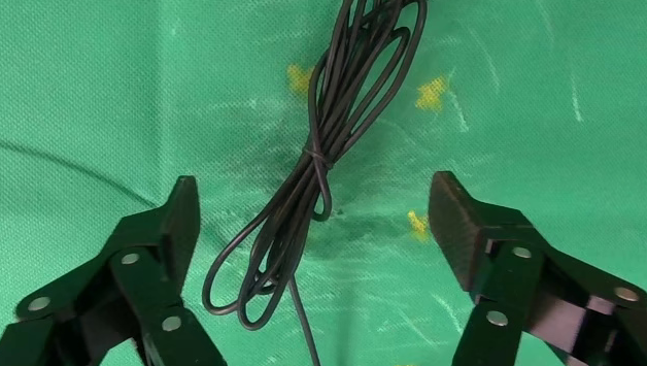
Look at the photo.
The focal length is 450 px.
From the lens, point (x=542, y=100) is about 19 centimetres away.
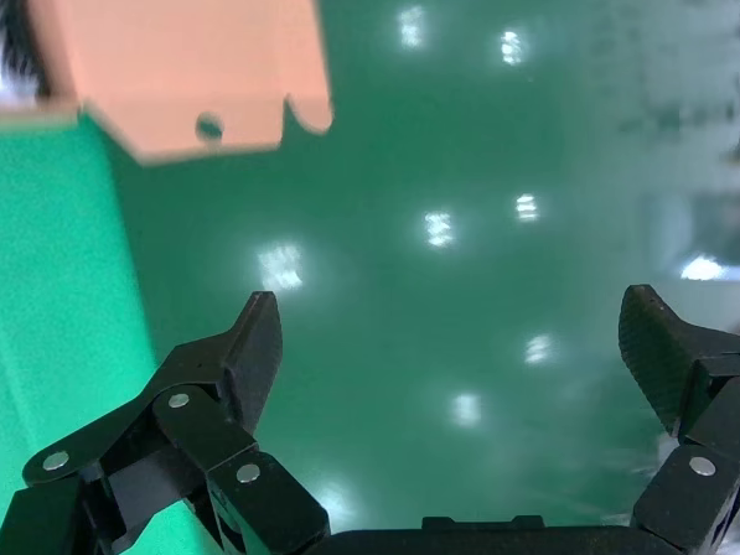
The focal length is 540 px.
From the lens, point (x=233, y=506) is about 8 centimetres away.
